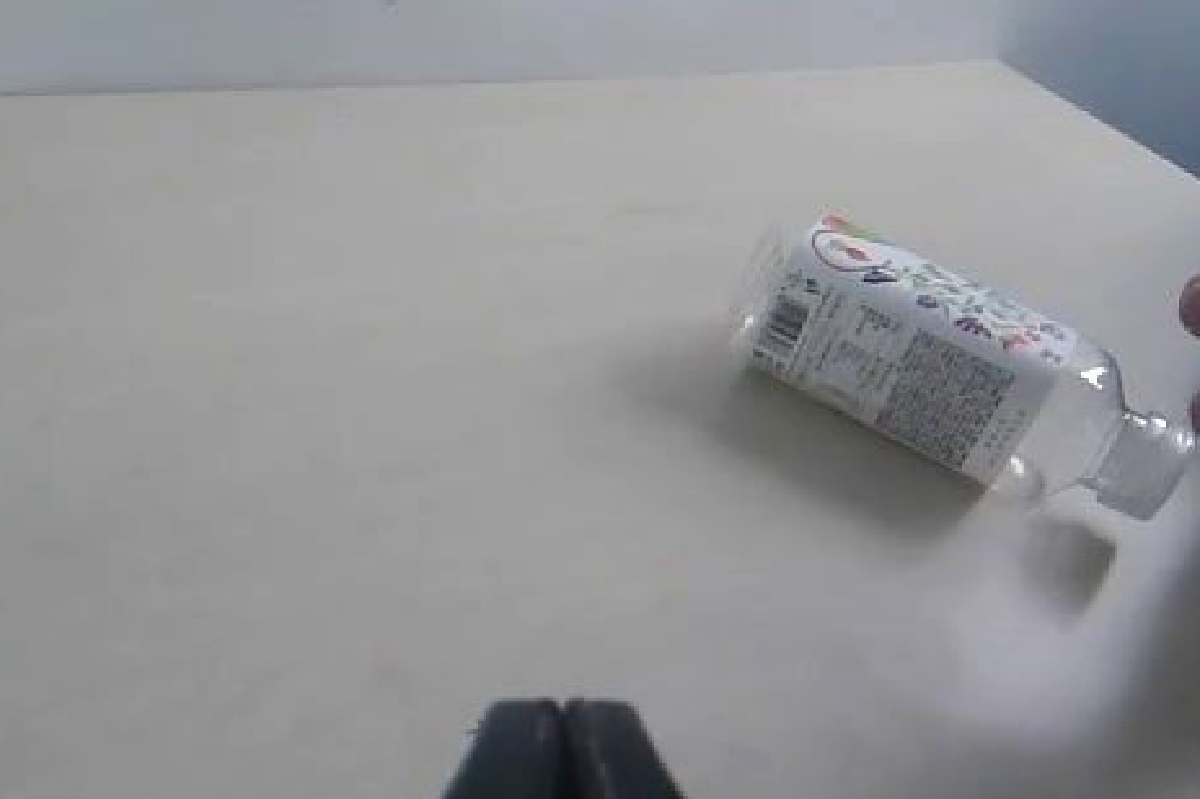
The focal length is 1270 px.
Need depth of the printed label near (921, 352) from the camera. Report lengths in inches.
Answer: 19.1 inches.
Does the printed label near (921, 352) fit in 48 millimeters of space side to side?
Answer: No.
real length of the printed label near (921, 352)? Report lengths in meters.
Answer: 0.107 meters.
